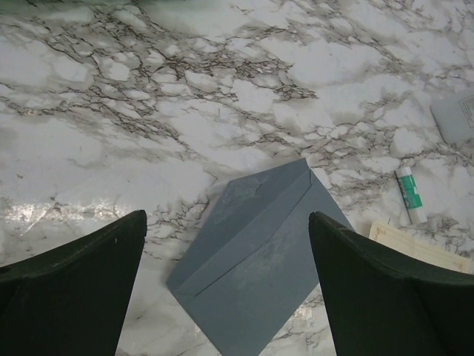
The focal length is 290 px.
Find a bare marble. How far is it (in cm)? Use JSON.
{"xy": [138, 104], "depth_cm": 30.8}
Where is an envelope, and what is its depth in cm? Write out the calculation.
Position in the image: (246, 274)
Opposite edges: (198, 325), (317, 179)
Apparent size = √((317 - 198)² + (325 - 179)²) = 188 px
Physical size ≈ 22.0 cm
Depth = focal length · physical size / apparent size = 290 · 22.0 / 188 = 33.9 cm
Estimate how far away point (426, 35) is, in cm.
53.2
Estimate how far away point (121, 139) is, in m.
0.294
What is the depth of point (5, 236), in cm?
24.3
